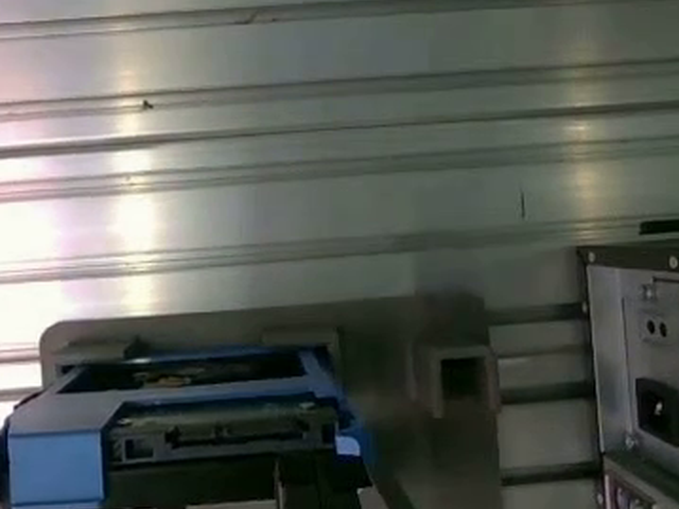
Question: How far into the scene is the spot at (358, 44), counting from the camera?
Answer: 0.375 metres

Question: Please give distance of the spot at (678, 171) from the spot at (278, 182).
Answer: 0.204 metres

Question: distance from camera to the spot at (409, 256)?
Answer: 0.381 metres

Question: Estimate, in the real 3D scene, the distance from the spot at (328, 305) to the spot at (477, 453).
Answer: 0.103 metres

